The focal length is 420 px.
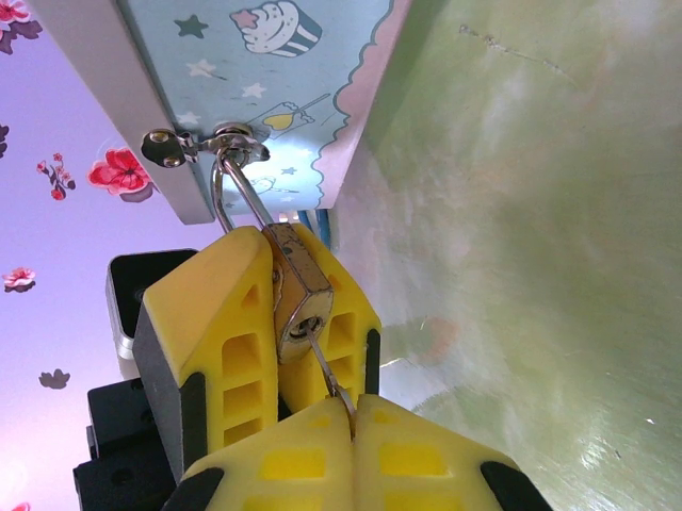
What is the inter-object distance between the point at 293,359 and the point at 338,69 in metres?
0.08

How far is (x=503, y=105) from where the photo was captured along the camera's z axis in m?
0.10

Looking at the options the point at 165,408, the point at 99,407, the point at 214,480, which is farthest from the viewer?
the point at 99,407

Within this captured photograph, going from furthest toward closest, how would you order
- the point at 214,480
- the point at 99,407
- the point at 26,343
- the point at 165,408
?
the point at 26,343 > the point at 99,407 > the point at 165,408 > the point at 214,480

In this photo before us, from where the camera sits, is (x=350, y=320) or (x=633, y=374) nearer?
(x=633, y=374)

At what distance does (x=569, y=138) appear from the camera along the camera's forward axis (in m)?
0.08

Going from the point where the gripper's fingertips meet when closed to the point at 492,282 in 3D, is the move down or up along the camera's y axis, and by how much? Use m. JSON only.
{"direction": "up", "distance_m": 0.029}

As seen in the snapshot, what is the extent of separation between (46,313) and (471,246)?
0.71 meters

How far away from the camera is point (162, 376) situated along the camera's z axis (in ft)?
0.34

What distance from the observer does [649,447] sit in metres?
0.08

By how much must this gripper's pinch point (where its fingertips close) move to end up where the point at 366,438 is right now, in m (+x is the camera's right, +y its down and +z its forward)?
(0.002, -0.005, -0.021)

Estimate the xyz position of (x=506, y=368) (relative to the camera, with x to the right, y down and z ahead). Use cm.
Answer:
(4.9, 3.4, 12.4)

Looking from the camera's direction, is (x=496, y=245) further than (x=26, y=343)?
No

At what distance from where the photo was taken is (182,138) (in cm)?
12.5

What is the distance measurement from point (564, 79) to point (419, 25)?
62 millimetres

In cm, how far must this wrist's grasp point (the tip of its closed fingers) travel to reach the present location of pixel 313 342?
2.3

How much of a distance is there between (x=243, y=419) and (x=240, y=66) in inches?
3.51

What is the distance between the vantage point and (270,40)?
9.7 centimetres

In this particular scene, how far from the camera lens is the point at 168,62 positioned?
0.10m

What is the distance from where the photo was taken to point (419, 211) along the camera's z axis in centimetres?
15.8

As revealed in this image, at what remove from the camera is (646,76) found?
6.3cm

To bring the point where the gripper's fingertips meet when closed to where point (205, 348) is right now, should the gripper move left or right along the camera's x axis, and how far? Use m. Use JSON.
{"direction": "left", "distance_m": 0.034}

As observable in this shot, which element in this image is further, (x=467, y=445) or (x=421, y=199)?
(x=421, y=199)

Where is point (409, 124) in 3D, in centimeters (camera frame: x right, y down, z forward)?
(2.3, -4.7, 14.7)

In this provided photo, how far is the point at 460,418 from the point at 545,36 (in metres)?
0.14

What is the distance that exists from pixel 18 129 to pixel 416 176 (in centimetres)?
70.4

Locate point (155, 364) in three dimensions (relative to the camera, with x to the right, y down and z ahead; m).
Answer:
(-0.050, 0.029, 0.110)
